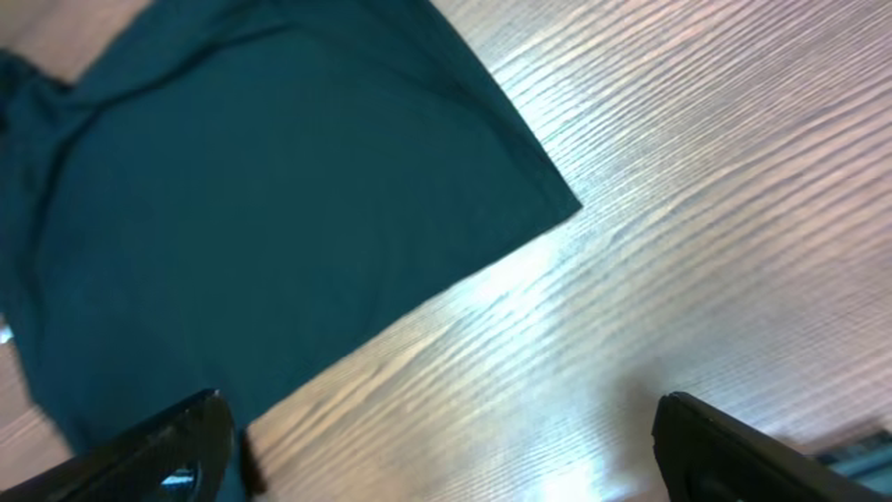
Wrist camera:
the dark cloth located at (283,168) fingertip range (inches): 15.2
